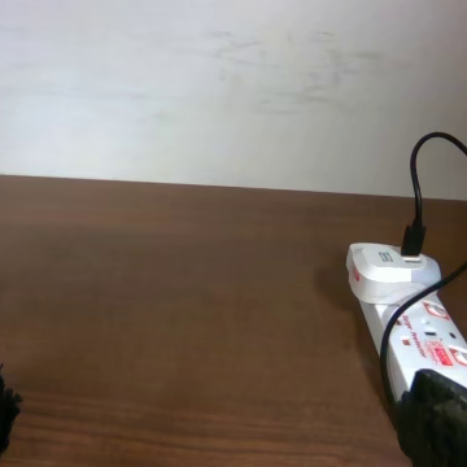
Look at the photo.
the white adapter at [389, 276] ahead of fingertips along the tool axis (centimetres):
23
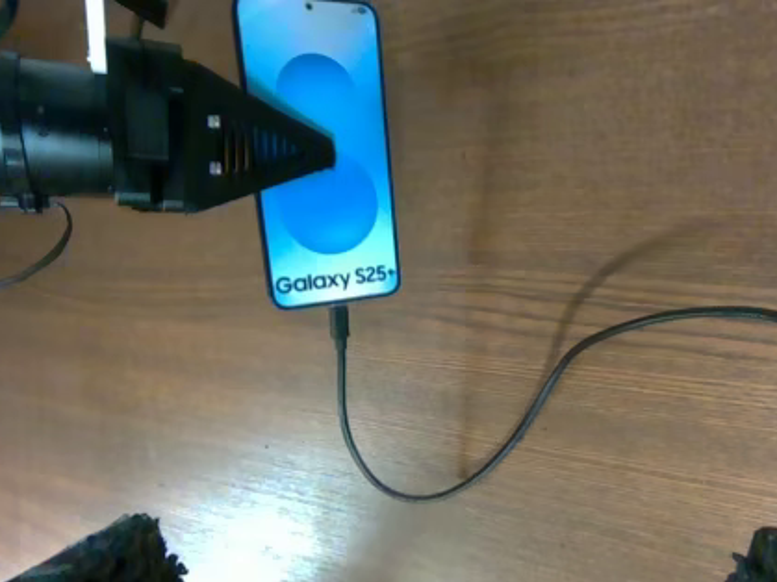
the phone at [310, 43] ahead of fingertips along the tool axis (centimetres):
27
